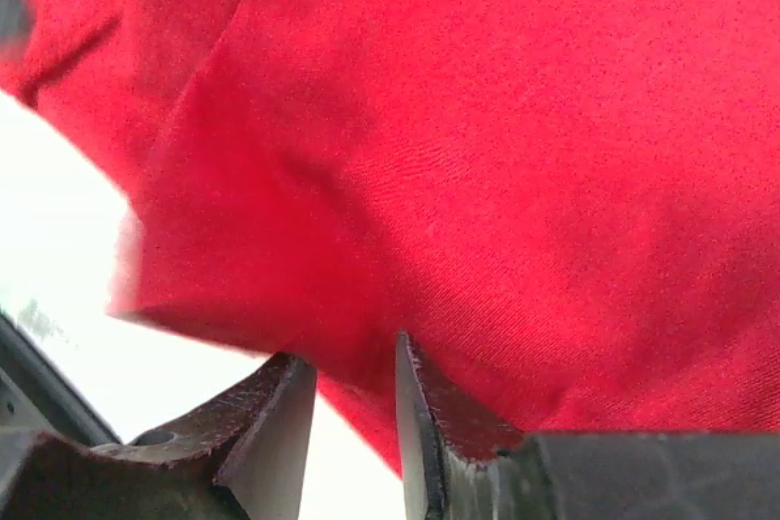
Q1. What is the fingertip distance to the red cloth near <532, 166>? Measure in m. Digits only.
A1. 0.07

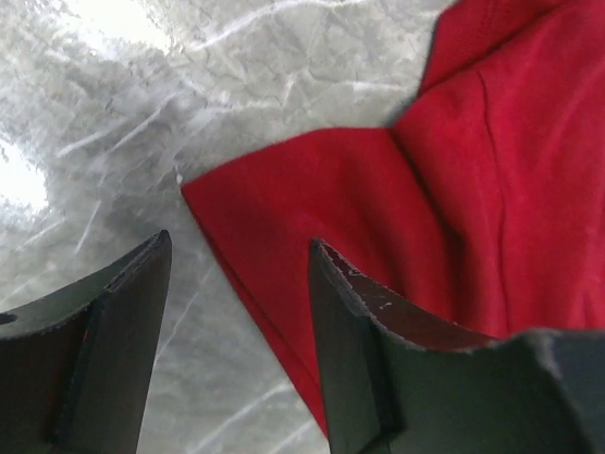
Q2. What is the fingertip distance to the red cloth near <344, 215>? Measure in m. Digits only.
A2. 0.04

